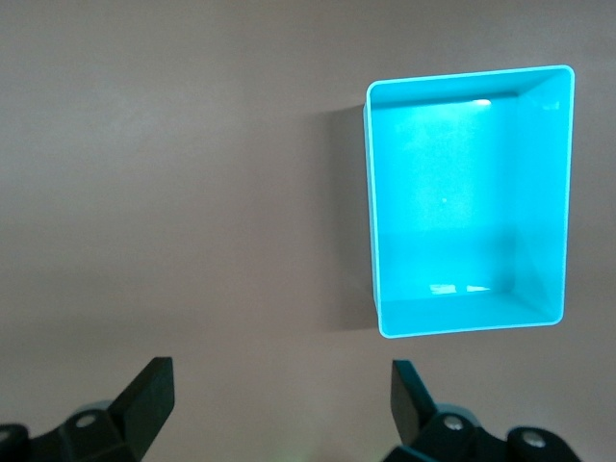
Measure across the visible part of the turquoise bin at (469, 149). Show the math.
Actual size ≈ 31.9 cm
Edges: (467, 73), (481, 329)
Size in pixels = sqrt((481 - 467)^2 + (329 - 73)^2) = 256 px
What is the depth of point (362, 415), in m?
0.620
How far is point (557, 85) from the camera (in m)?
0.447
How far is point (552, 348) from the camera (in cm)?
59.5
